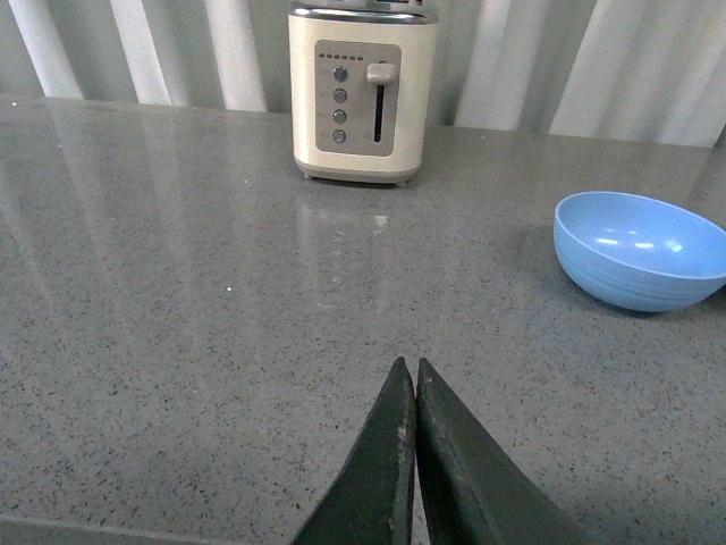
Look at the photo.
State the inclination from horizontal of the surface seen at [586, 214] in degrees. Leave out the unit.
70
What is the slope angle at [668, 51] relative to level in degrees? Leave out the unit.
87
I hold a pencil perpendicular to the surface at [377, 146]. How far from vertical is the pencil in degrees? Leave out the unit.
85
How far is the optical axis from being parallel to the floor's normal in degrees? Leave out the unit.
57
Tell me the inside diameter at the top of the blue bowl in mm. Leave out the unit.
126
